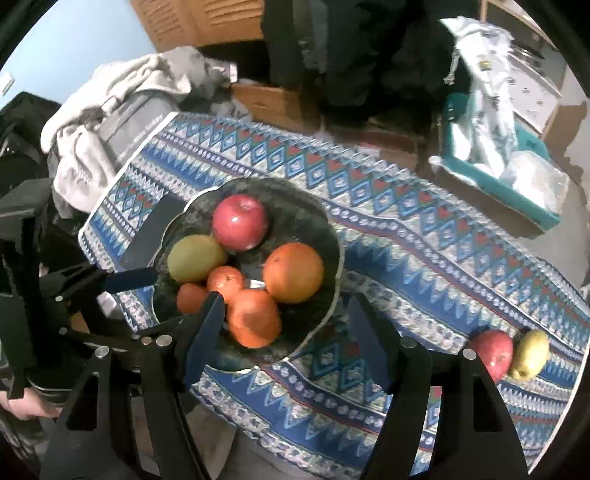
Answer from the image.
larger camera distance the large orange at pixel [294, 268] or the yellow-green fruit at pixel [193, 255] = The yellow-green fruit.
the large orange at pixel [294, 268] - width = 6 centimetres.
the red apple at pixel [240, 222] physical width = 7 centimetres.
